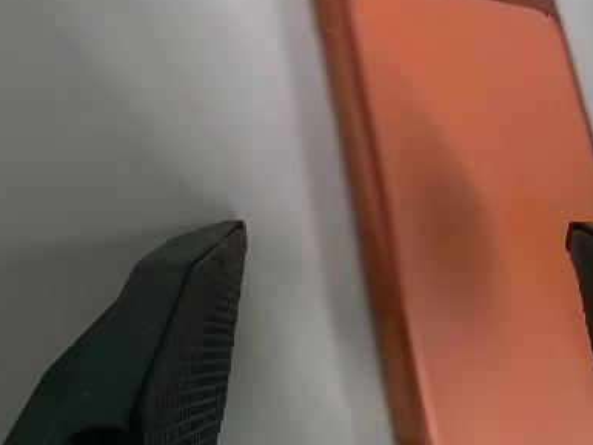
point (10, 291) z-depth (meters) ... 0.085
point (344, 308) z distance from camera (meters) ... 0.111
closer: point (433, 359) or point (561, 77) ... point (433, 359)
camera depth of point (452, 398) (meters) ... 0.109
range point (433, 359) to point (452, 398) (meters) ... 0.008
